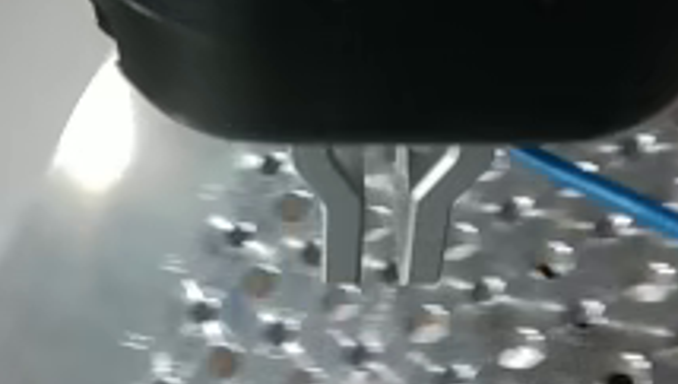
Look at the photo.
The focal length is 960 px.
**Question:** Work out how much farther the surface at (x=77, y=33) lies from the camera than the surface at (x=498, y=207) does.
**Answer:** About 6.5 cm

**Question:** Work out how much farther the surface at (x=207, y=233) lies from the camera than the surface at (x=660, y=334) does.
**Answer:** About 4.0 cm

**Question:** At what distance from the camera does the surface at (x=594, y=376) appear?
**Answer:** About 18.7 cm

